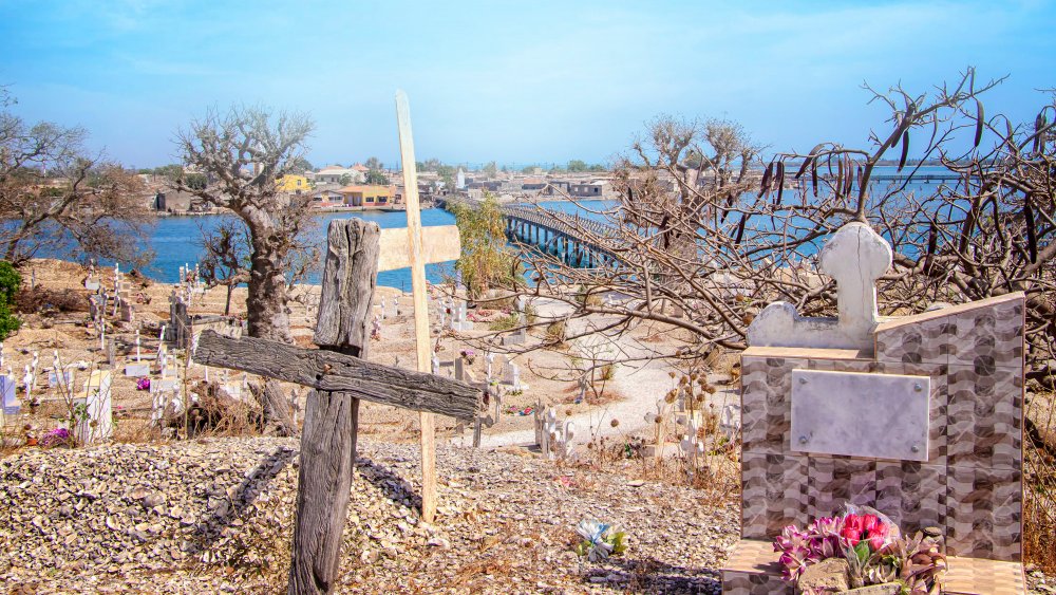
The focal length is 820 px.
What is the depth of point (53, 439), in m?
6.70
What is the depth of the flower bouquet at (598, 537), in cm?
458.6
